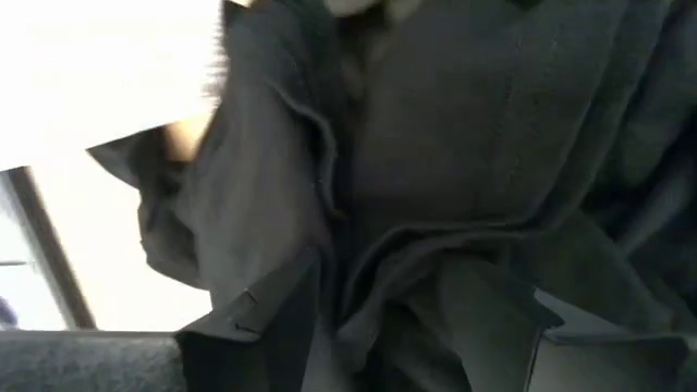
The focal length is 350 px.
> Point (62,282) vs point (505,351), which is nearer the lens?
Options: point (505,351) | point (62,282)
point (505,351)
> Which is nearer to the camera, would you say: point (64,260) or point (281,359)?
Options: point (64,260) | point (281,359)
point (281,359)
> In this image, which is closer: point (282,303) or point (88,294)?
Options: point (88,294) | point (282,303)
point (282,303)
